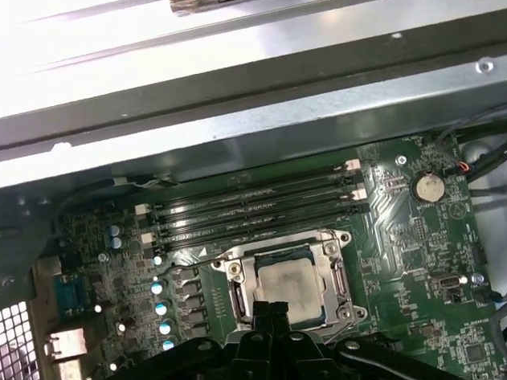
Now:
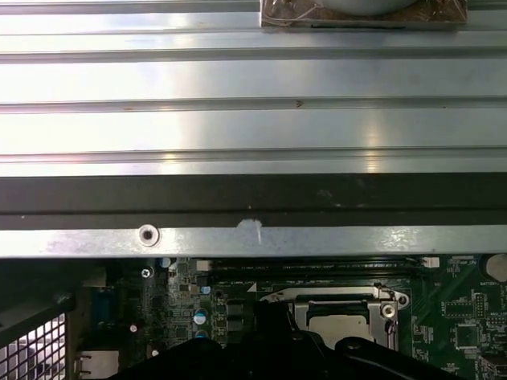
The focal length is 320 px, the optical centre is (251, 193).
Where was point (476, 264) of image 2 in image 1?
[409, 190]
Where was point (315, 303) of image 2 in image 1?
[260, 254]
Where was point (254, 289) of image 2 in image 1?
[204, 253]
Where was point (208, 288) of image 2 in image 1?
[158, 259]
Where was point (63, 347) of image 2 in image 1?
[28, 332]
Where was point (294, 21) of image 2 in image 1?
[200, 0]
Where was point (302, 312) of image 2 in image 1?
[249, 265]
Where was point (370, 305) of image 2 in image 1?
[312, 247]
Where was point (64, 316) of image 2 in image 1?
[25, 303]
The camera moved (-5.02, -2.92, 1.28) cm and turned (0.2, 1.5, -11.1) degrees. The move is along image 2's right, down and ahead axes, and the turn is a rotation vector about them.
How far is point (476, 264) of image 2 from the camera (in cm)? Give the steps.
In image 1: (409, 190)
Lens distortion: small
Without the rotation = (409, 190) rotated by (-0.2, -1.5, 11.1) degrees = (396, 220)
Disparity in x = 396 - 476 = -80 px
Pixels from centre = 396 - 251 = 145 px
Depth = (focal length * move right - pixels from centre * move ahead) / disparity = (320 * (-5.02) - 145 * 1.28) / (-80) = (-1606.4 - 185.6) / (-80) = -1792 / (-80) = 22.4 cm
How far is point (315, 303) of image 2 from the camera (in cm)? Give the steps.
In image 1: (260, 254)
Lens distortion: small
Without the rotation = (260, 254) rotated by (-0.2, -1.5, 11.1) degrees = (240, 255)
Disparity in x = 240 - 315 = -75 px
Pixels from centre = 240 - 251 = -11 px
Depth = (focal length * move right - pixels from centre * move ahead) / disparity = (320 * (-5.02) - (-11) * 1.28) / (-75) = (-1606.4 - (-14.08)) / (-75) = -1592.32 / (-75) = 21.2 cm
